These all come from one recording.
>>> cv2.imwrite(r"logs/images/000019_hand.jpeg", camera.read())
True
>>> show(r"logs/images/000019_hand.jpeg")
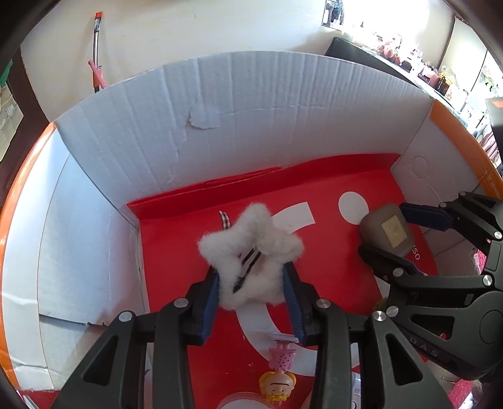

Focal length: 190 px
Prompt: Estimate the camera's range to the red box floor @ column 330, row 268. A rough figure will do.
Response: about 13cm

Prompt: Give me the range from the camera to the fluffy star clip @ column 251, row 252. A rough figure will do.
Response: about 13cm

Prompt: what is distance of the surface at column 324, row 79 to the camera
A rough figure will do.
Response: about 9cm

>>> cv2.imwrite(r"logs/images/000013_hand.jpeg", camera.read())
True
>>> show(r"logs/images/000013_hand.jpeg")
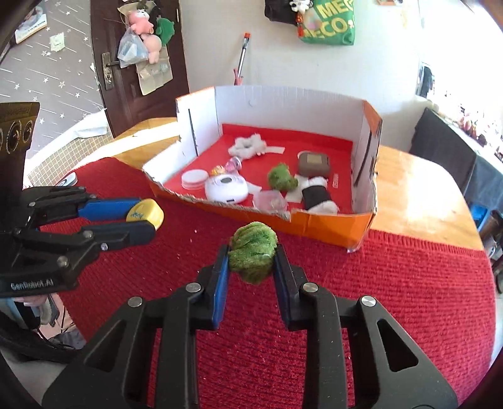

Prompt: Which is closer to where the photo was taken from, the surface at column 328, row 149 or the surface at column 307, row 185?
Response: the surface at column 307, row 185

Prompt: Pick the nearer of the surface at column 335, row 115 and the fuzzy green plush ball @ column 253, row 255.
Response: the fuzzy green plush ball @ column 253, row 255

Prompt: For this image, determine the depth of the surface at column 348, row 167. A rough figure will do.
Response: about 27cm

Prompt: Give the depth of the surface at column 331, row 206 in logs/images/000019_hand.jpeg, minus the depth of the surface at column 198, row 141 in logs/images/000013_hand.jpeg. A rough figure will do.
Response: -17cm

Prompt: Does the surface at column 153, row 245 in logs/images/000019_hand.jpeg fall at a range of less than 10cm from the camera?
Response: no

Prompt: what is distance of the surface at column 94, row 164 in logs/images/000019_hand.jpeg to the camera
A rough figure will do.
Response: about 8cm

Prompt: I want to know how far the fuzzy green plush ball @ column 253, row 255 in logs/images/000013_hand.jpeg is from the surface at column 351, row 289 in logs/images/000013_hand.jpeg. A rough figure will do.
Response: about 12cm

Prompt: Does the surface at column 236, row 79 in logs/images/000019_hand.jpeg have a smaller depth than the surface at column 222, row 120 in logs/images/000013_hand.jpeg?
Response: yes

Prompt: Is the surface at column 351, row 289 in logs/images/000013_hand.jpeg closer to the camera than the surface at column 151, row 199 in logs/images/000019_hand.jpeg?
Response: no

